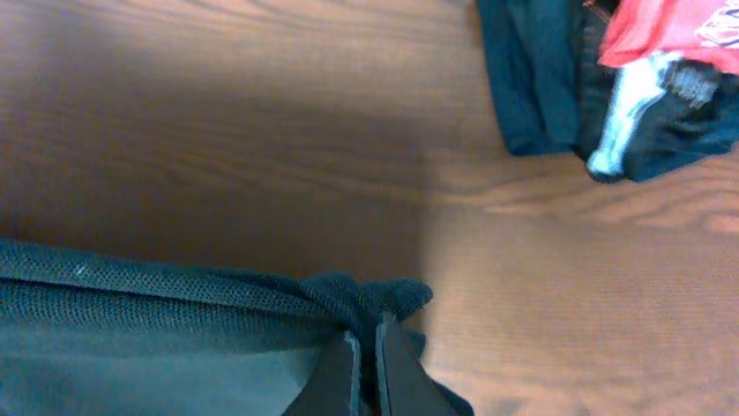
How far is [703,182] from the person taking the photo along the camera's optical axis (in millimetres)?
391

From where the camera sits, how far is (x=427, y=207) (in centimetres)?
39.6

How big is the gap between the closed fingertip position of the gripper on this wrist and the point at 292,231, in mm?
311

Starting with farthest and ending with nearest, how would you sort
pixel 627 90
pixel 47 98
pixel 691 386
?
1. pixel 47 98
2. pixel 691 386
3. pixel 627 90

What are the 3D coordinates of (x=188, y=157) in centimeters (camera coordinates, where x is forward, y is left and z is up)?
(41.6, 19.8, 5.4)

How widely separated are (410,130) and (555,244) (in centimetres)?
19.4

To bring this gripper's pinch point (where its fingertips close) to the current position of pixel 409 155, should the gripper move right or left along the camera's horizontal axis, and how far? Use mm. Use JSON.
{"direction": "right", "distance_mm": 47}

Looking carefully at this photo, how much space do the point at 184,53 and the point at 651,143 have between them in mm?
504

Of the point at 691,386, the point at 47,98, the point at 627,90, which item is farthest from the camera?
the point at 47,98

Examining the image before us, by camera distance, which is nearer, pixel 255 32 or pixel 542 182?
pixel 542 182

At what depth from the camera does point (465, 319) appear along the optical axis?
37.4 cm

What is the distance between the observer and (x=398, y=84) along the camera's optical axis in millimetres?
423

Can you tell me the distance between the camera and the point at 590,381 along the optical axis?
1.177ft

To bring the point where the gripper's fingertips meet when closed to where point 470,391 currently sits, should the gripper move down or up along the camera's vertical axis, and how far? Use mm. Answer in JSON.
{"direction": "down", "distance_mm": 144}

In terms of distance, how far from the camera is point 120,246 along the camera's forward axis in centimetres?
39.9

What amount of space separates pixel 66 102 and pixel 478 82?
1.570 ft

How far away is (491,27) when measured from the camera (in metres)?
0.41

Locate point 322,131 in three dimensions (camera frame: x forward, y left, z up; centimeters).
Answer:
(41.6, 4.8, 8.3)

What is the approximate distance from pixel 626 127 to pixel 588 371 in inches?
9.12

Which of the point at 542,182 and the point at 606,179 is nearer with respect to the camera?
the point at 606,179

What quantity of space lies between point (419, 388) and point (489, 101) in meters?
0.40

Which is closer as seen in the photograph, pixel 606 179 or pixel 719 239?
pixel 606 179

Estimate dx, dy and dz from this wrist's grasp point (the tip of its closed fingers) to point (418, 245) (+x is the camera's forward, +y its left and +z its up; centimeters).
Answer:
(29.4, -5.4, -0.6)

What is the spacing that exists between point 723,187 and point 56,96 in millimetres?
749

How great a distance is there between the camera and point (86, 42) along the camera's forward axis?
1.473ft

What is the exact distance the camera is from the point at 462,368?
36.5 centimetres

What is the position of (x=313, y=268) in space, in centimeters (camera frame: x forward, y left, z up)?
(38.8, 5.4, -6.4)
